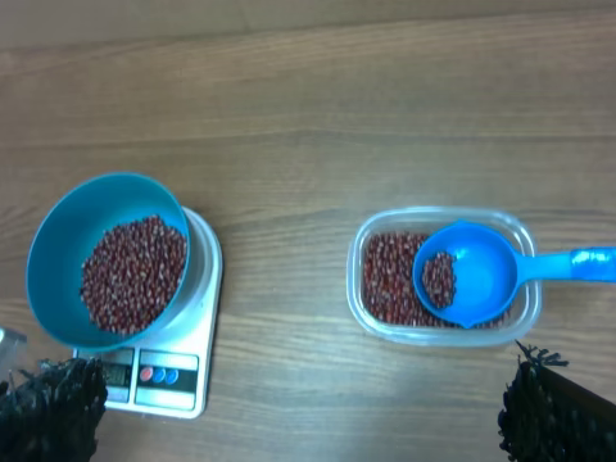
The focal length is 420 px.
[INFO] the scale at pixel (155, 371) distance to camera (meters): 0.43
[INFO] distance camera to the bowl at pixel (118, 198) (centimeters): 43
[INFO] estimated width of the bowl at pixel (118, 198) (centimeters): 15
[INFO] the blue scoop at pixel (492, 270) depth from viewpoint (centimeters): 38
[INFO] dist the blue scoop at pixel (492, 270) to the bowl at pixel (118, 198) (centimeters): 38
